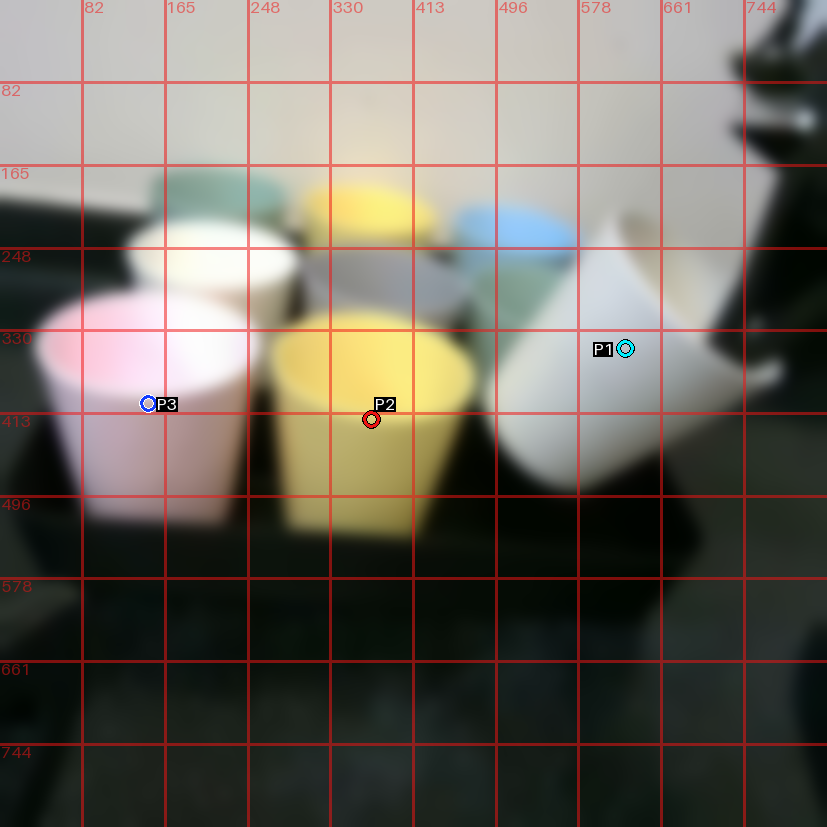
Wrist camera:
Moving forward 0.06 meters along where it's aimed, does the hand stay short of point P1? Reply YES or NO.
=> YES
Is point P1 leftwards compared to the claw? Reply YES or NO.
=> NO
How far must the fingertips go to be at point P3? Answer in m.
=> Roughly 0.166 meters.
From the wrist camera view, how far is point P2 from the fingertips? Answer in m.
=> Distance is 0.149 meters.
